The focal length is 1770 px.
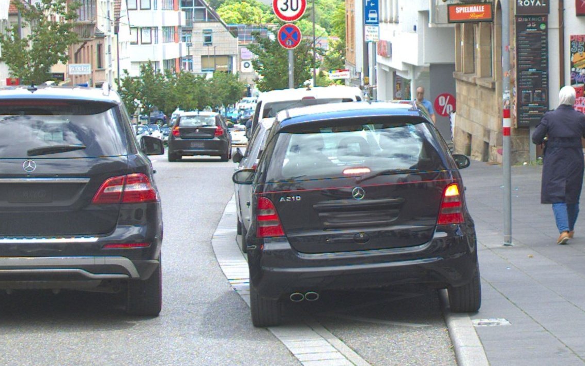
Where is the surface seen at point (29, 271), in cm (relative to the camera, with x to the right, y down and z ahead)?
(-180, 60, 1215)

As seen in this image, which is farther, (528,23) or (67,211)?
(528,23)

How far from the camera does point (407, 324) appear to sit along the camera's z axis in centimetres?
1291

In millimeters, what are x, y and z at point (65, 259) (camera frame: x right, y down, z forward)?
(-1532, 511, 11991)

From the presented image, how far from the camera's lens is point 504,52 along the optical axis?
1553 inches

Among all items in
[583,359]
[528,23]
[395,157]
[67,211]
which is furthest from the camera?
[528,23]

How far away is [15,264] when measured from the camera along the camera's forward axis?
39.3ft

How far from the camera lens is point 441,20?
168 ft

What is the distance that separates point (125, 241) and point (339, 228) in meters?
1.50

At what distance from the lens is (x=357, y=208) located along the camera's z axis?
12.3m

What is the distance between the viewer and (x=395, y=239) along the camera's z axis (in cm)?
1241

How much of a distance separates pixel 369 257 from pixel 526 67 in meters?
23.8

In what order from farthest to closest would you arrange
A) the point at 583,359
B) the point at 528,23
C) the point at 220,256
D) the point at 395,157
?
the point at 528,23
the point at 220,256
the point at 395,157
the point at 583,359

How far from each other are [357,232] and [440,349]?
1215 mm

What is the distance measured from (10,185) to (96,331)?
4.00ft

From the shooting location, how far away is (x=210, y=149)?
49354 mm

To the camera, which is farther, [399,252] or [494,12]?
[494,12]

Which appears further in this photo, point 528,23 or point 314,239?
point 528,23

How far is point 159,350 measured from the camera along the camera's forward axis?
11.7 m

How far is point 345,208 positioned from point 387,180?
15.4 inches

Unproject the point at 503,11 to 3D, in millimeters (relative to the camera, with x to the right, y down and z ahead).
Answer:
(4429, -3579, 37171)

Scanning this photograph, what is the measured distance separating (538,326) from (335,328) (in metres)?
1.53

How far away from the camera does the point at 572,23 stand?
116 ft
